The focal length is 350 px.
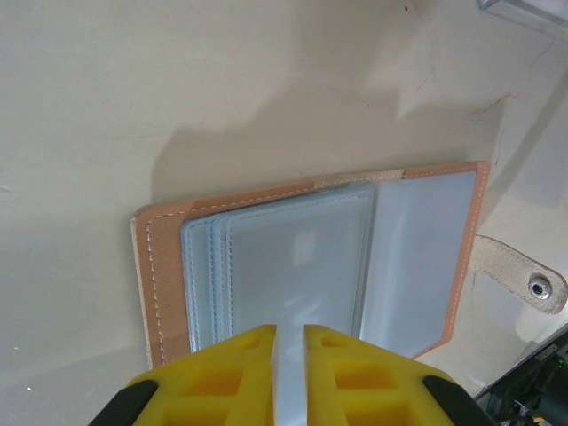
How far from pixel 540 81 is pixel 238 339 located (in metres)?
0.211

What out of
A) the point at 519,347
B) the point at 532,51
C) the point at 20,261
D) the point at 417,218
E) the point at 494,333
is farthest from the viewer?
the point at 519,347

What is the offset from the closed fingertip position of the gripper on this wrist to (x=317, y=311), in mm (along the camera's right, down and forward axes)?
(10, 1, 33)

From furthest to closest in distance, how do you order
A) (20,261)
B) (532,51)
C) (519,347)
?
1. (519,347)
2. (532,51)
3. (20,261)

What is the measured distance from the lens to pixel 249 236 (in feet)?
0.331

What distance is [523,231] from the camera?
238mm

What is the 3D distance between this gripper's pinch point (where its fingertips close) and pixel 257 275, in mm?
22

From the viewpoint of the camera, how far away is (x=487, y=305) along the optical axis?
0.243 m

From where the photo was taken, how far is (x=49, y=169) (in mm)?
78

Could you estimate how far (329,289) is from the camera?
0.127 m

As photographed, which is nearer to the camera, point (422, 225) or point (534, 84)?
point (422, 225)

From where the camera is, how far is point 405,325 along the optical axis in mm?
168

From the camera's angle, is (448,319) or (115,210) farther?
(448,319)

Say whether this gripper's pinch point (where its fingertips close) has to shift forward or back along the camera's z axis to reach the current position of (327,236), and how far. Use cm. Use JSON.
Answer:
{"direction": "forward", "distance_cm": 2.4}

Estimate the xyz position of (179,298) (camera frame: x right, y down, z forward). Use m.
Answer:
(-0.030, 0.025, 0.101)

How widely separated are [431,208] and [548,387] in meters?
0.322

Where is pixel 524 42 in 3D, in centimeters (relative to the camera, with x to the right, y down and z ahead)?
(11.8, -8.4, 17.0)

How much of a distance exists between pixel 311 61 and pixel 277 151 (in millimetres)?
29

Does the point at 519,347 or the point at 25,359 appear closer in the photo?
the point at 25,359

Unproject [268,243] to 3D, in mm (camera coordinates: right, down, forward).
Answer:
(-5, 9, 106)

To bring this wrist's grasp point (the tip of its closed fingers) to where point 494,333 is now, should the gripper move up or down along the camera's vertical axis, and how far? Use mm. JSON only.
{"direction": "down", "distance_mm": 59}

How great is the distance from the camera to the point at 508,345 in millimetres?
297

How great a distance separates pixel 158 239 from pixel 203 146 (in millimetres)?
28

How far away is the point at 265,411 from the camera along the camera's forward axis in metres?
0.063

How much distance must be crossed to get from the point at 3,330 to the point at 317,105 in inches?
4.11

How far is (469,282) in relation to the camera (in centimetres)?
21.5

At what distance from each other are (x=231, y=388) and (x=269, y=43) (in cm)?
8.8
